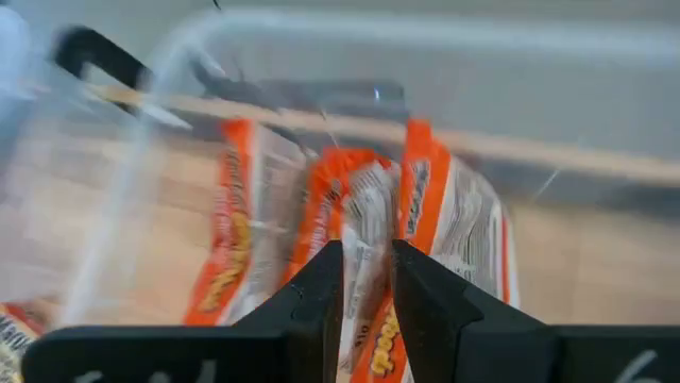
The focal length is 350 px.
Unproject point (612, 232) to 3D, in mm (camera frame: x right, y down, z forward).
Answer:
(190, 27, 236)

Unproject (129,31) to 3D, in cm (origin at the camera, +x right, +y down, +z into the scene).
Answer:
(-26.1, -20.2, 42.6)

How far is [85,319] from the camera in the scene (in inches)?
12.43

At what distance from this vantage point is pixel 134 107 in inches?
14.28

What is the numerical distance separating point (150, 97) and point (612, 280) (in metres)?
0.435

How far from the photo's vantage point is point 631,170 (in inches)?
9.53

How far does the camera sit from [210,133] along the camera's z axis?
32.8 centimetres

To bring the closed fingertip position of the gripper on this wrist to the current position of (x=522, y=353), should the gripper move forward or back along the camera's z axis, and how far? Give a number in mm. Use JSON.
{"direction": "back", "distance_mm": 64}

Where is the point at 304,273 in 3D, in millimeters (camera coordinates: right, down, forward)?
(-8, 19, 80)

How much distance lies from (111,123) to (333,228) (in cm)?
31.8

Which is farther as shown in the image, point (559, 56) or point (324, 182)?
point (559, 56)

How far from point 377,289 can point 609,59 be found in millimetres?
266

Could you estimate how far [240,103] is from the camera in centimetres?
34.9

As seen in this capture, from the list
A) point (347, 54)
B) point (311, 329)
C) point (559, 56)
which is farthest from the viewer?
point (347, 54)

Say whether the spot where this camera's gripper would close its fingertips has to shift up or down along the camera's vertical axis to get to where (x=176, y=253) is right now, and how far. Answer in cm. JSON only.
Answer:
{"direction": "down", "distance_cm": 3.6}

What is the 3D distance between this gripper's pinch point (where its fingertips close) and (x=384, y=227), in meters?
0.073

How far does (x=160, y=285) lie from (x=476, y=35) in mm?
359

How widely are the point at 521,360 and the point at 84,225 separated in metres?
0.408

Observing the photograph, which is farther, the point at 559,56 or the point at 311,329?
the point at 559,56

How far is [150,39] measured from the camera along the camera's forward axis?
410 mm

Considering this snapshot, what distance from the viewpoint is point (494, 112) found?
11.04 inches

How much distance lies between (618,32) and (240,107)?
1.082 feet

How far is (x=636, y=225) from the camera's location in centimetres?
23.3

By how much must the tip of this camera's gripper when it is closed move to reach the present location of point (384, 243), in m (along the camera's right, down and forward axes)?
(0.013, 0.007, 0.069)

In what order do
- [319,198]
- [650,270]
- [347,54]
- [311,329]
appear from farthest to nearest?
[347,54] → [650,270] → [319,198] → [311,329]

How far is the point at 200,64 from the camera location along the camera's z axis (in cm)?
37.8

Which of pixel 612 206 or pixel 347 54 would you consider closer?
pixel 612 206
